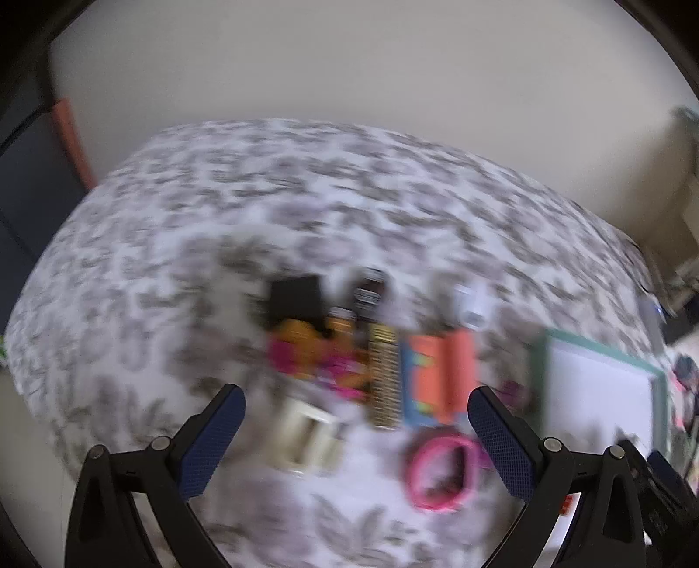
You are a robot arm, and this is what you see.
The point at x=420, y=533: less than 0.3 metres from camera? yes
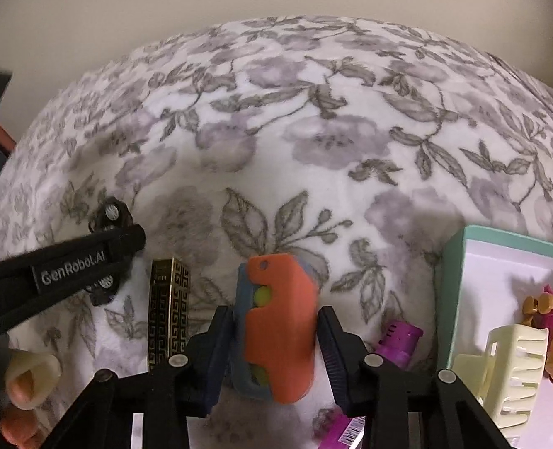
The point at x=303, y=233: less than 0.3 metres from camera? yes
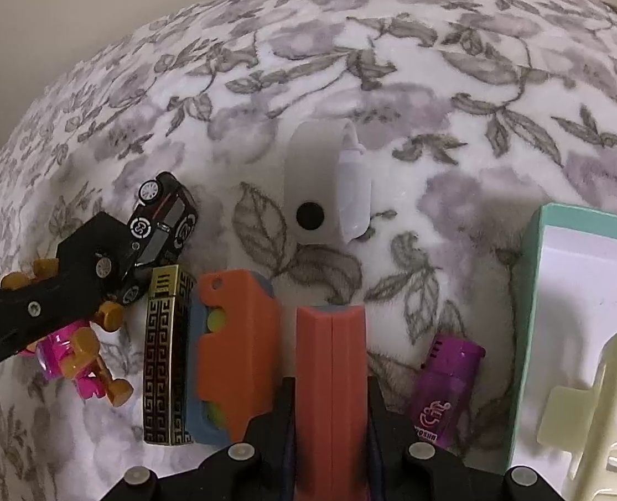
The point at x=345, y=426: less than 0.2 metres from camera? yes
